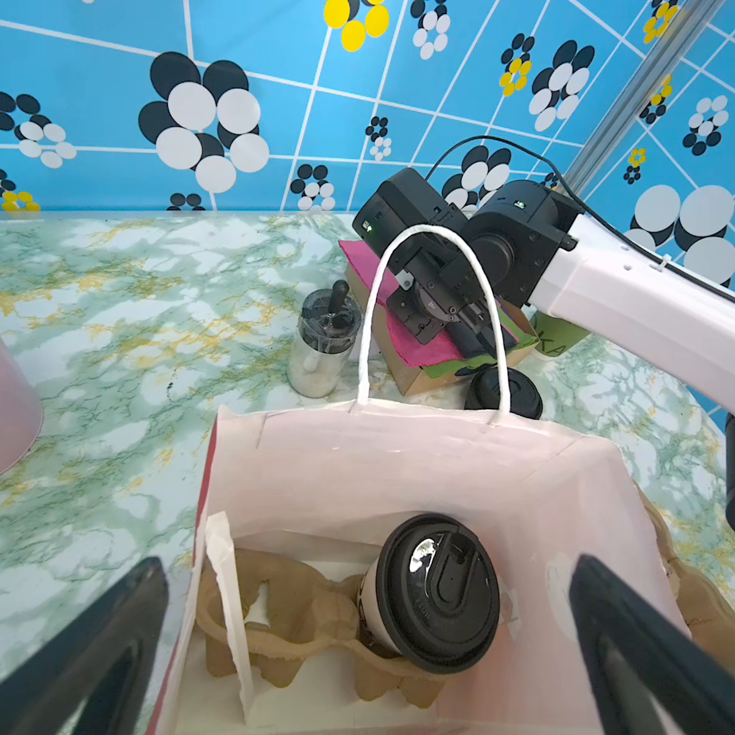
If a laser pointer's dot moved from the cardboard carrier to the takeout coffee on a screen displaying this picture, would it travel right or left?
=> right
Would a leftward swipe starting at the cardboard carrier, as seen by the camera, head toward the takeout coffee?
=> no
